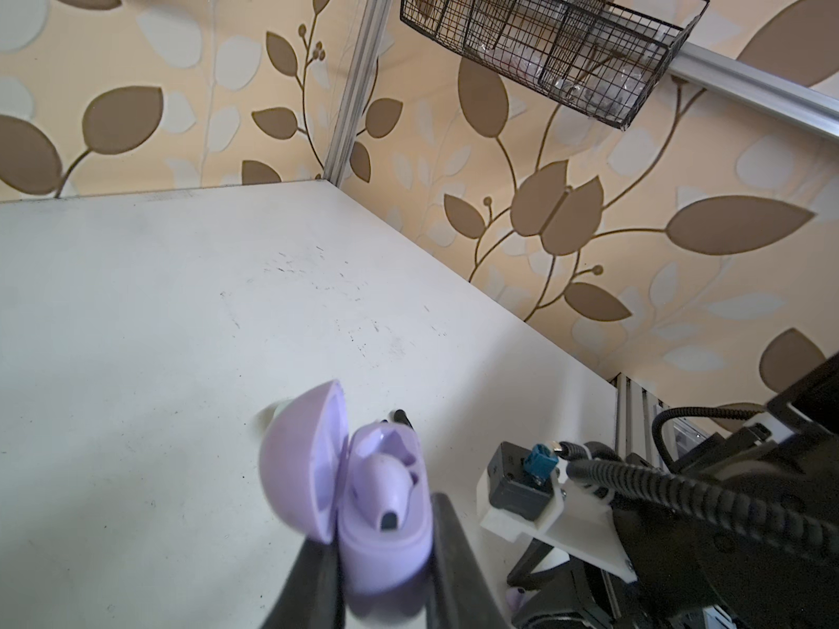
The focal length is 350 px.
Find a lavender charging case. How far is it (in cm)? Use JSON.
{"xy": [354, 483], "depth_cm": 7.5}
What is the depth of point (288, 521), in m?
0.075
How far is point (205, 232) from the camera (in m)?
0.490
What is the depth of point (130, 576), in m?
0.210
